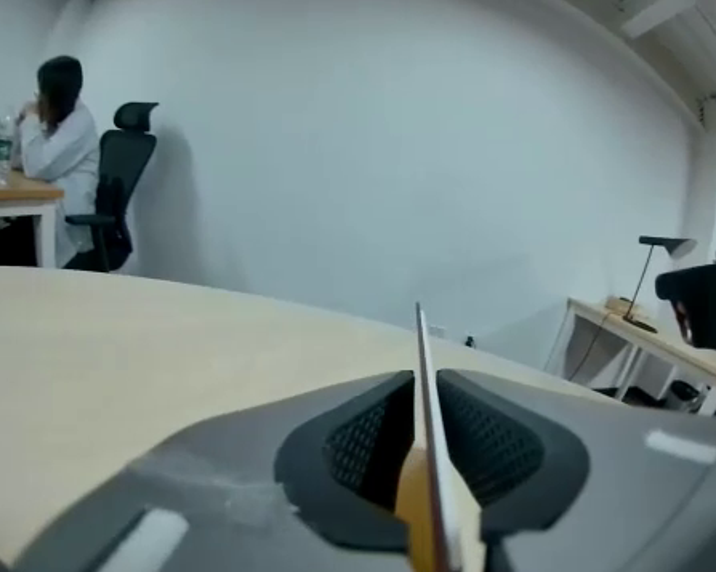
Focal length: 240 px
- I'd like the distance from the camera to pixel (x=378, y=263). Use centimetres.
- About 115.6 cm.
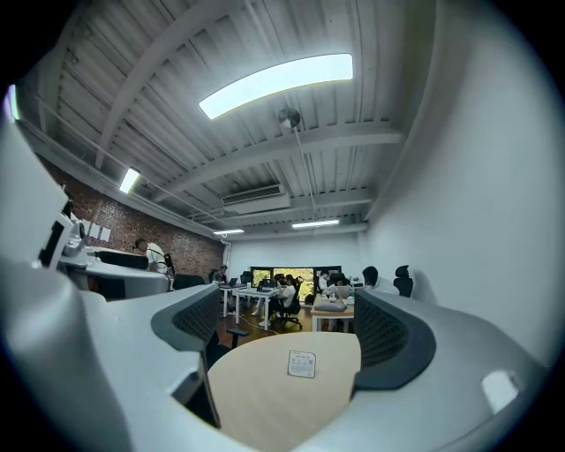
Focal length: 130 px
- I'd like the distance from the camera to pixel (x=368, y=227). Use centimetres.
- About 333.3 cm.
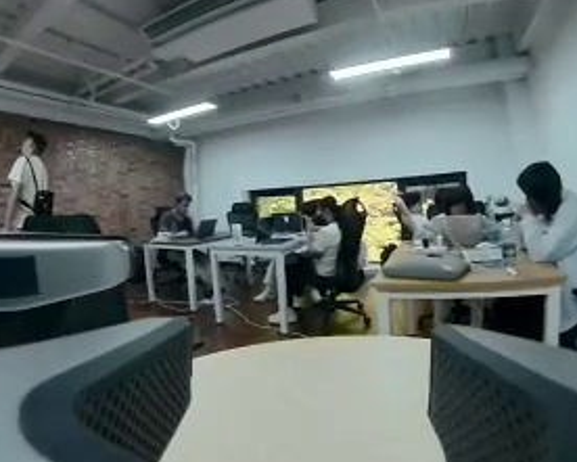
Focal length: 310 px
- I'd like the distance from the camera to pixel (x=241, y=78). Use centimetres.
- About 408.2 cm.
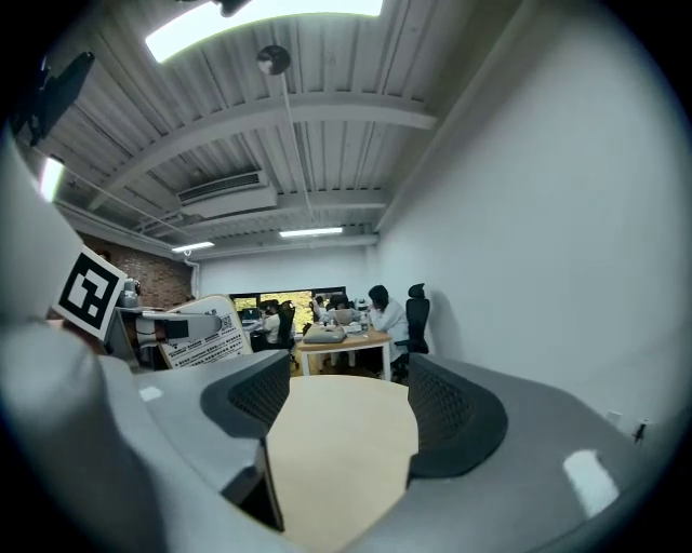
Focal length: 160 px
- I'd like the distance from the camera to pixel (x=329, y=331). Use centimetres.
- About 161.3 cm.
